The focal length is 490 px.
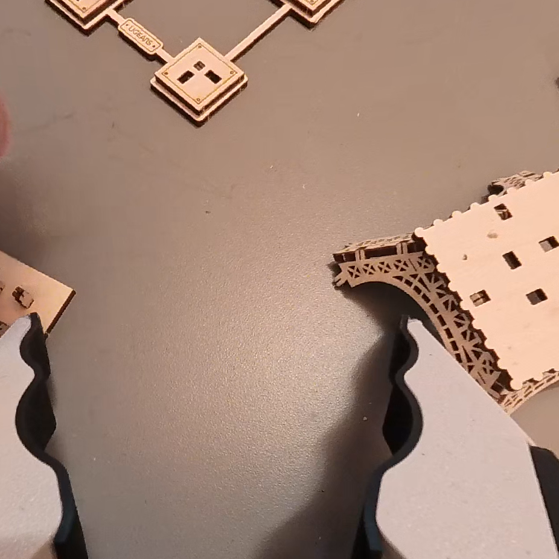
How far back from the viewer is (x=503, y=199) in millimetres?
141

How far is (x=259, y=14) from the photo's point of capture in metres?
0.201

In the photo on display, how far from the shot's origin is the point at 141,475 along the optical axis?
129mm

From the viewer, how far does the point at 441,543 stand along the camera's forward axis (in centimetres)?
6.7

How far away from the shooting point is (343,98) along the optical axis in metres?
0.189

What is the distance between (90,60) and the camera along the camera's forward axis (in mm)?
186

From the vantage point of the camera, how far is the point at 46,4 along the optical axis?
7.64 inches

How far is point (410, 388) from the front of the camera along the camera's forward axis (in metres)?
0.101

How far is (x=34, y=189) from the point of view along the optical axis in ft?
0.533
